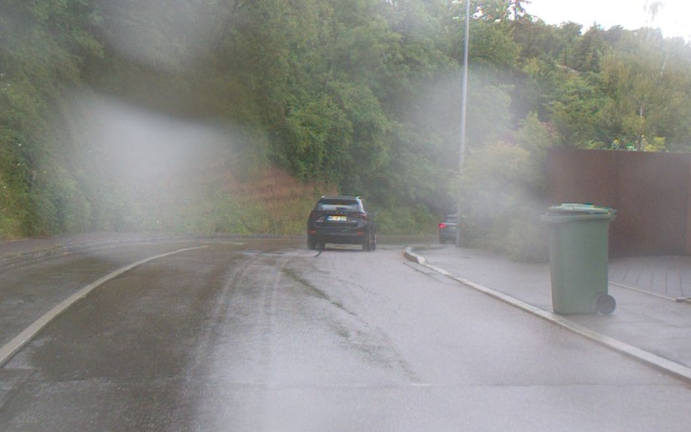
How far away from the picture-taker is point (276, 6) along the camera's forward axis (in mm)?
55330

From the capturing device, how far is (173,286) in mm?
15169

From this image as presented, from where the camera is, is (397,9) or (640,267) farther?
(397,9)

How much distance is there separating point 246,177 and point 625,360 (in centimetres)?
4657

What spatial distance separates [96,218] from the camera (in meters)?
33.5

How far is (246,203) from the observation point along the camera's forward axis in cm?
5323

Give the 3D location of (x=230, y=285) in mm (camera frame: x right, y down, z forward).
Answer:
(-1485, 851, 15126)

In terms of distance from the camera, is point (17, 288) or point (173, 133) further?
point (173, 133)

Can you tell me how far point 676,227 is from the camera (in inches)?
846

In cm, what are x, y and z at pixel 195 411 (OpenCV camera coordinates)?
(-91, 113, 715)

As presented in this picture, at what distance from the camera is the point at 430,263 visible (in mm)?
21547

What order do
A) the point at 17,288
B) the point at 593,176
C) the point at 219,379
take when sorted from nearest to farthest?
the point at 219,379
the point at 17,288
the point at 593,176

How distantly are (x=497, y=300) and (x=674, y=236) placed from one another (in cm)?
845

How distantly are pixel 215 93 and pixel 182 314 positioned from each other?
41577mm

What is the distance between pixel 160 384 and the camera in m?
7.97

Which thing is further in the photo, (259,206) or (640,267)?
(259,206)

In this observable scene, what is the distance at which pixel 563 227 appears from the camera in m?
12.5

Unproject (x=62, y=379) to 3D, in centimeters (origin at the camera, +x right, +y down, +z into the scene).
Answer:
(-193, 106, 802)

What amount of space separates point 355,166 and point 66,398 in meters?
62.3

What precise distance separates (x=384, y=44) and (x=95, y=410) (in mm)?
65226

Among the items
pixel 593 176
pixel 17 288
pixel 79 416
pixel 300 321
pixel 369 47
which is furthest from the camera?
pixel 369 47

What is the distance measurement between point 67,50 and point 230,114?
20218 millimetres

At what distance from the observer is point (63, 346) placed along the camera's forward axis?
9.52 metres
